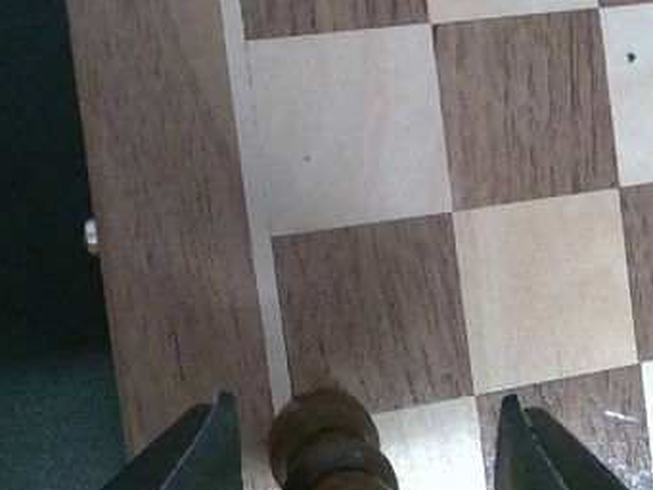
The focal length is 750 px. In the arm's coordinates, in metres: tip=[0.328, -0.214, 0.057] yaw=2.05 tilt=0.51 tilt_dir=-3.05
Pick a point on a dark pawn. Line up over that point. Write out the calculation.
Dark pawn: at (332, 469)
Where the gripper would land: (352, 415)
Gap right in the image ≈ -0.005 m
Gap up in the image ≈ -0.004 m
Image right, in the arm's axes = (cos(yaw), sin(yaw)) = (cos(2.05), sin(2.05)) = (-0.461, 0.887)
Image up, in the arm's axes = (-sin(yaw), cos(yaw)) = (-0.887, -0.461)
Move = gap right × image right + gap up × image up = -0.005 × (-0.461, 0.887) + (-0.004) × (-0.887, -0.461) = (0.006, -0.003) m
Goal = tip + move = (0.328, -0.214) + (0.006, -0.003) = (0.334, -0.217) m
Distance to move = √(0.006² + (-0.003)²) = 0.007 m
Lined up already (within 0.02 m)? 0.007 < 0.02, so yes
